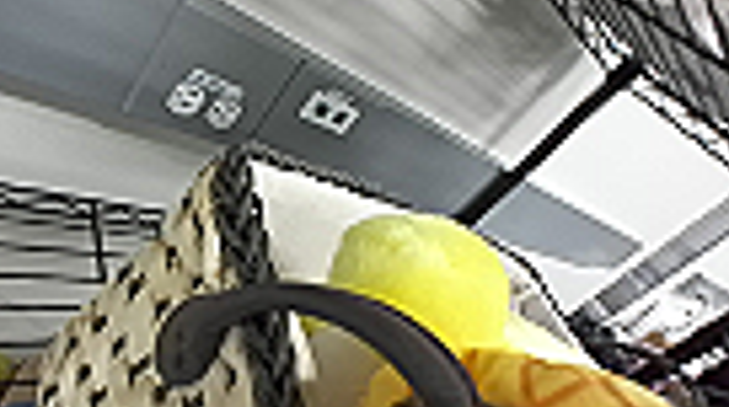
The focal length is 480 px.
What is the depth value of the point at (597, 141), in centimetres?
I'd say 92.7 centimetres.
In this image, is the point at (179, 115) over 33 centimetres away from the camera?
Yes.
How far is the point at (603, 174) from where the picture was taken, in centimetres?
Roughly 102.6 centimetres from the viewpoint.
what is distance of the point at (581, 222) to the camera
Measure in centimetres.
110.5 centimetres from the camera.
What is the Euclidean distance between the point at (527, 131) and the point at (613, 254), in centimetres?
It's about 76.1 centimetres.
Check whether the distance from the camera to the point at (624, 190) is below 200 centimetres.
Yes.
